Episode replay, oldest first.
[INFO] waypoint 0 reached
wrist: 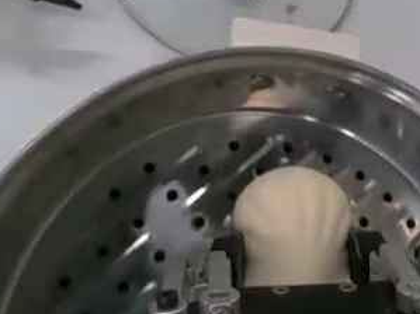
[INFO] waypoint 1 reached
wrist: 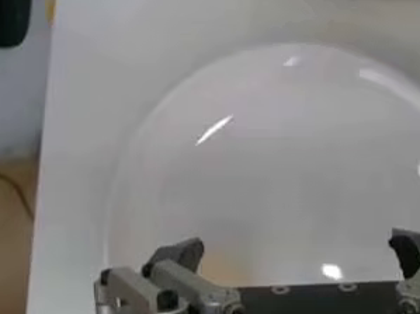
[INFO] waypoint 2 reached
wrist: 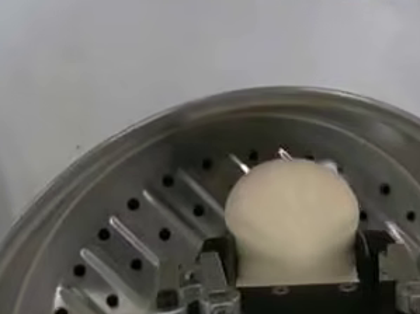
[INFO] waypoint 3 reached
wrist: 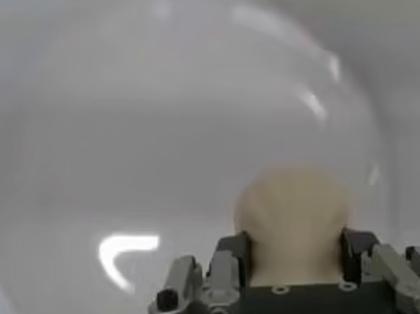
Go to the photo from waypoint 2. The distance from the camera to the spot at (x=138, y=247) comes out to 0.273 m.
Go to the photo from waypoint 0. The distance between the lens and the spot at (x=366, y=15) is 0.490 m.
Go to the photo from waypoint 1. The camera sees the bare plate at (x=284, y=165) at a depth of 0.399 m.
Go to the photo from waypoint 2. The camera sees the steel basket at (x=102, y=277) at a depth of 0.273 m.
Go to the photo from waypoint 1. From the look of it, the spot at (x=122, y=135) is 0.418 m from the camera.
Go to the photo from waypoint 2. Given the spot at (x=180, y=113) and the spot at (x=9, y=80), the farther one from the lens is the spot at (x=9, y=80).
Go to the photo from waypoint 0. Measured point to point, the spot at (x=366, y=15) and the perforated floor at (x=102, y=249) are 0.379 m apart.
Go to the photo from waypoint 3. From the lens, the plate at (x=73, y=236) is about 0.393 m away.
